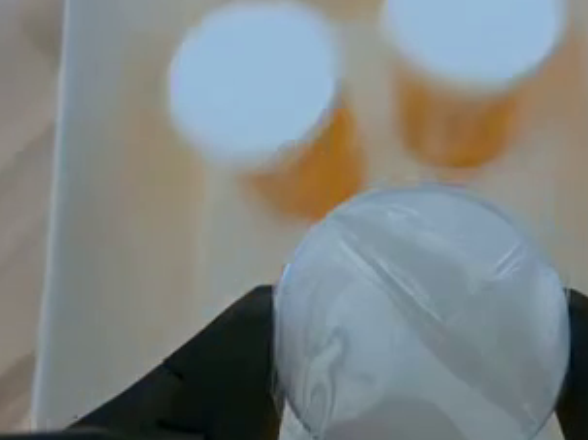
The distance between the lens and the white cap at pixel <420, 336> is 8.9 centimeters.
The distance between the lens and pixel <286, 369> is 9.3 centimeters.
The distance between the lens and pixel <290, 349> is 9.3 centimeters.
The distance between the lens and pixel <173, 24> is 24.9 centimeters.
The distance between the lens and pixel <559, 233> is 20.5 centimeters.
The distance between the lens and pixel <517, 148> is 21.4 centimeters.
